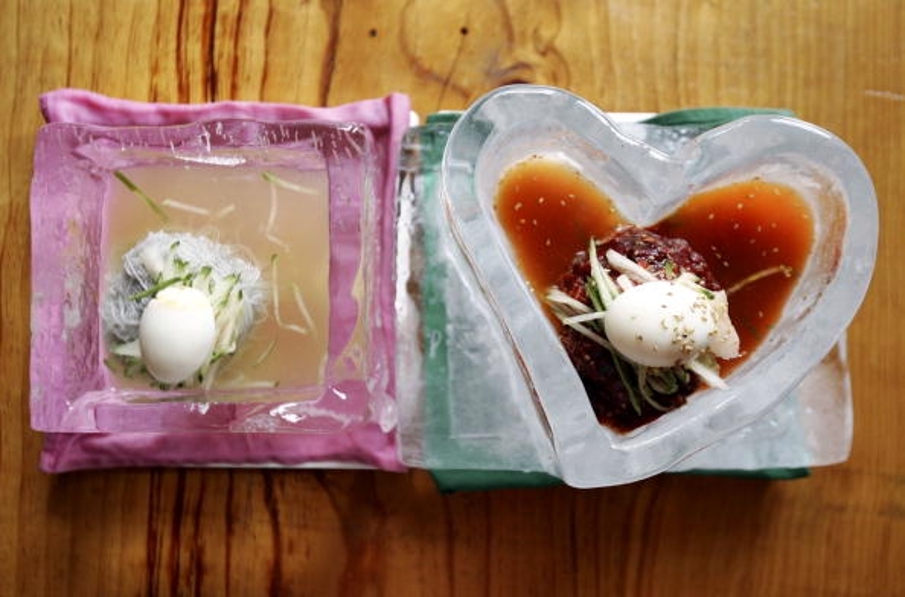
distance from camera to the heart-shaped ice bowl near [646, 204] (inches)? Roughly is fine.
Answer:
Around 28in.
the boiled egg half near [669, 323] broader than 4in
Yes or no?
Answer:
No.
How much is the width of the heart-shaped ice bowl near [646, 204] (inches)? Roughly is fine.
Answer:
Around 8in.
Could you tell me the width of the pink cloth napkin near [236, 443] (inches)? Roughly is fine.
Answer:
Around 9in.
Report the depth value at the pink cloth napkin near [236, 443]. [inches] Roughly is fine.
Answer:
Around 31in.
